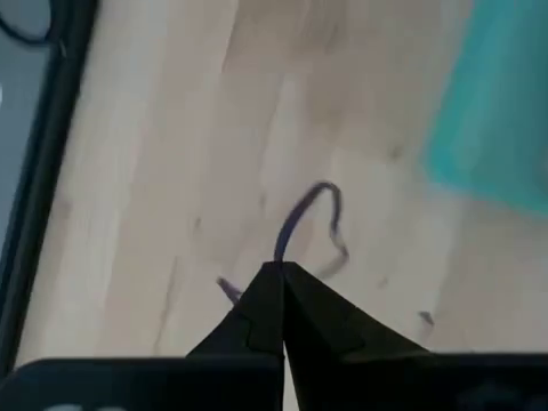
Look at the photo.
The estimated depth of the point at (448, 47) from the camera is 25.0 cm.
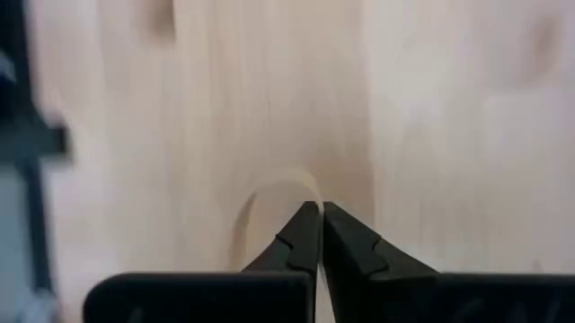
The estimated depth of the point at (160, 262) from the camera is 14.9 cm.
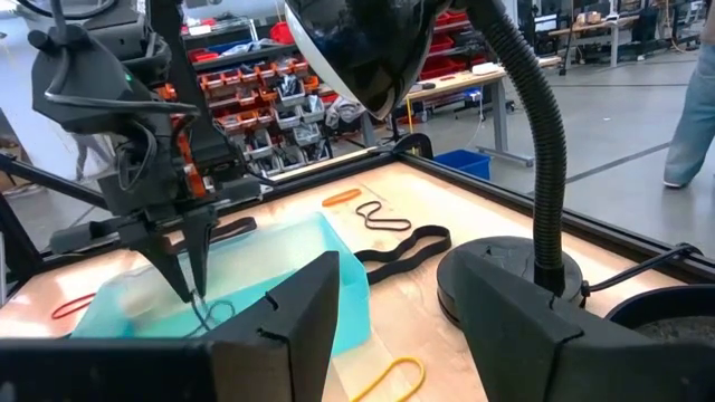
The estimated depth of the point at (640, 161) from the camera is 257.8 cm.
